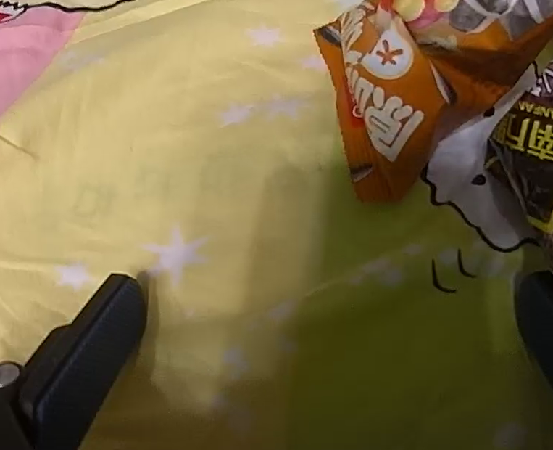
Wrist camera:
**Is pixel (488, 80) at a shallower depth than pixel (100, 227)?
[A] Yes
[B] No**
[A]

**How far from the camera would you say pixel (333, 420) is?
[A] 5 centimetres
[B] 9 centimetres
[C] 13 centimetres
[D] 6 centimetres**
[B]

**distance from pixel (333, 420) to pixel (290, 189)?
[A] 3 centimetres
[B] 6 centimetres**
[B]

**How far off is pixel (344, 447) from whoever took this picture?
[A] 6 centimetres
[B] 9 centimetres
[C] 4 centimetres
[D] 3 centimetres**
[B]

